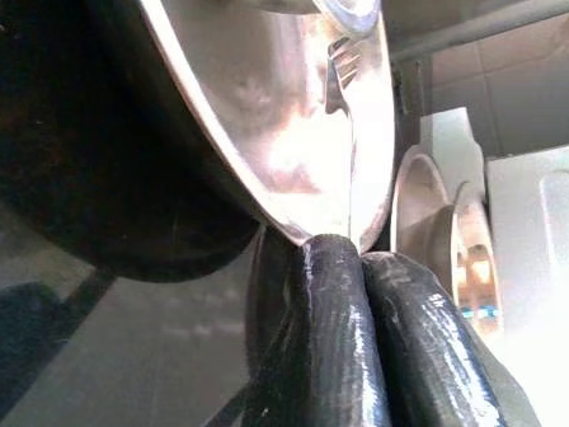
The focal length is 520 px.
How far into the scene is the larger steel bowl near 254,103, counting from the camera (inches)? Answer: 7.5 in, roughly.
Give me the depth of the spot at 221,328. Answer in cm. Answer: It's about 15.4 cm away.
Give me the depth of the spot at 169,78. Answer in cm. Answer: Maybe 9.8 cm.
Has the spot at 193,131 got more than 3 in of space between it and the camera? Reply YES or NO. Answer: YES
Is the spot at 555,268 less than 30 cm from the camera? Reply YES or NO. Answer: NO
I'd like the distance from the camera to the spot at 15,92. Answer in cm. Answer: Close to 10.5 cm.
